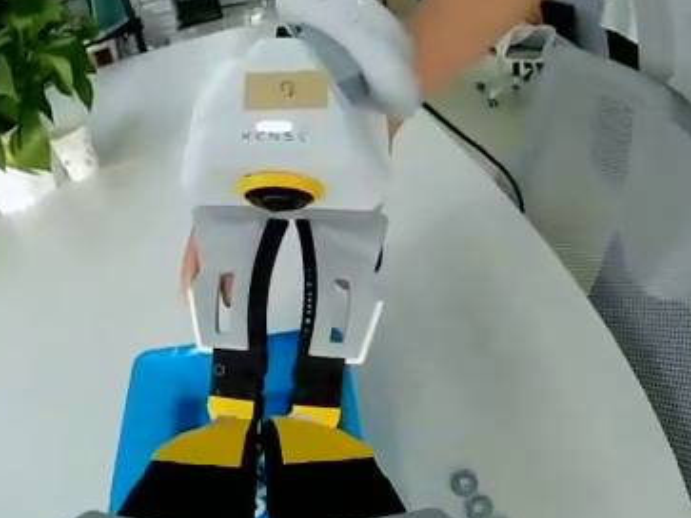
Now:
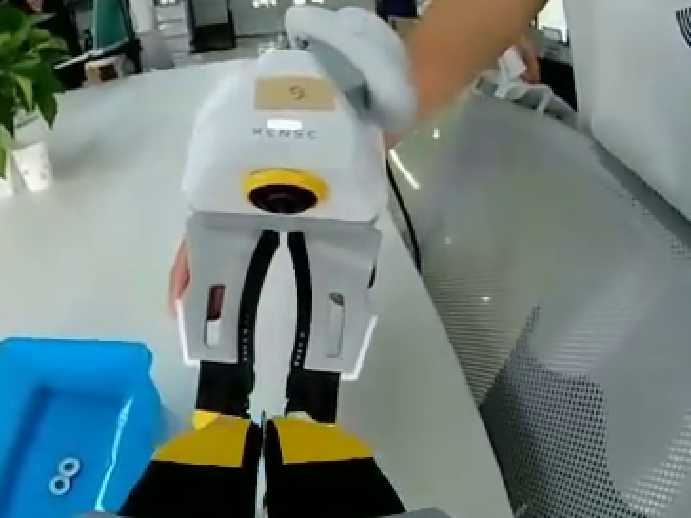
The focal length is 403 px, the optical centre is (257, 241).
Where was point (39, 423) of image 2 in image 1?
hidden
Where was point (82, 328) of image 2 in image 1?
hidden
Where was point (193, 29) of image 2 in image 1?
[177, 5]
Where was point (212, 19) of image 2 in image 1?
out of view
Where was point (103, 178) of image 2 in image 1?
[155, 157]
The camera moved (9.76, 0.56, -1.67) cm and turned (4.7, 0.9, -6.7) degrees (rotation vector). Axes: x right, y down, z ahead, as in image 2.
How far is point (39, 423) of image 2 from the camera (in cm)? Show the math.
Same point in image 1: hidden, so can't triangulate
Depth ≈ 23.8 cm
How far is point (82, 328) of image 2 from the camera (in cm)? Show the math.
Same point in image 1: hidden, so can't triangulate
Depth ≈ 32.5 cm
